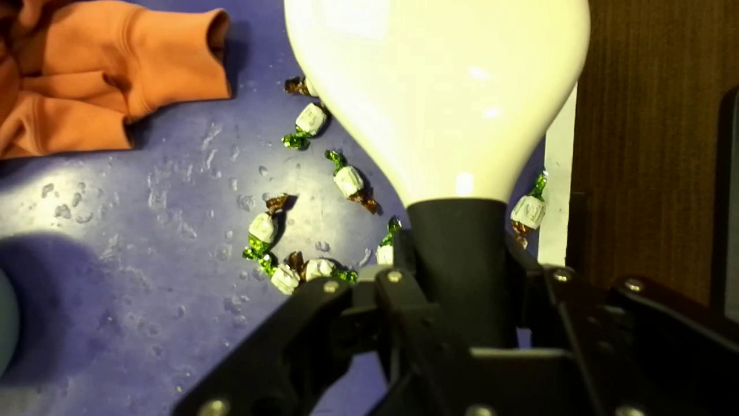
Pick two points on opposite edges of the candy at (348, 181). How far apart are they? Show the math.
True size ≈ 6.2 cm
Endpoints: (328, 150), (370, 213)
Apparent size = √((370 − 328)² + (213 − 150)²) = 76 px
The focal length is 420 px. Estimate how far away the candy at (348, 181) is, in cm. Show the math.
Depth = focal length × true size / apparent size = 420 × 6.2 / 76 = 34.3 cm
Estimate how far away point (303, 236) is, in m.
0.354
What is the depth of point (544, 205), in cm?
31.0
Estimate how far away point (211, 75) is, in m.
0.348
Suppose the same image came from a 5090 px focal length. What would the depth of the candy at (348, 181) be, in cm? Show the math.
Depth = focal length × true size / apparent size = 5090 × 6.2 / 76 = 415.2 cm
